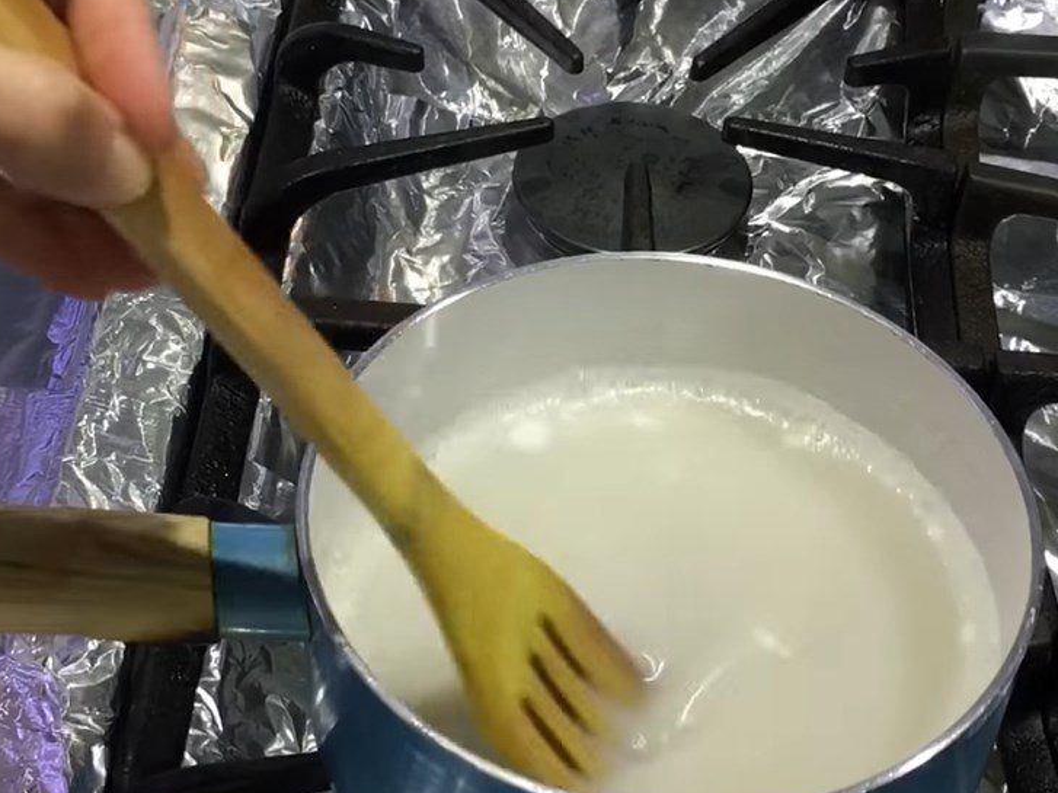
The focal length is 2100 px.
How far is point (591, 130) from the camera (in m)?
0.677
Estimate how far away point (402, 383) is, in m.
0.567
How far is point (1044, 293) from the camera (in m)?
0.671
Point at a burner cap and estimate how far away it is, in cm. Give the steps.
Location: (600, 181)
Edge pixels: (512, 178), (748, 184)
Apparent size = sqrt((748 - 512)^2 + (184 - 178)^2) = 236 px
True size: about 7.4 cm
Distance from the camera = focal length * true size / apparent size = 2100 * 7.4 / 236 = 65.8 cm
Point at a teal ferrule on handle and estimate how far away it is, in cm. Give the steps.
Location: (258, 582)
Edge pixels: (237, 524), (277, 639)
Apparent size = sqrt((277 - 237)^2 + (639 - 524)^2) = 122 px
True size: about 2.9 cm
Distance from the camera = focal length * true size / apparent size = 2100 * 2.9 / 122 = 49.9 cm
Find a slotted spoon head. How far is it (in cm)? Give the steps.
Location: (526, 652)
Edge pixels: (441, 515), (601, 774)
Apparent size = sqrt((601 - 441)^2 + (774 - 515)^2) = 304 px
True size: about 7.2 cm
Distance from the camera = focal length * true size / apparent size = 2100 * 7.2 / 304 = 49.7 cm
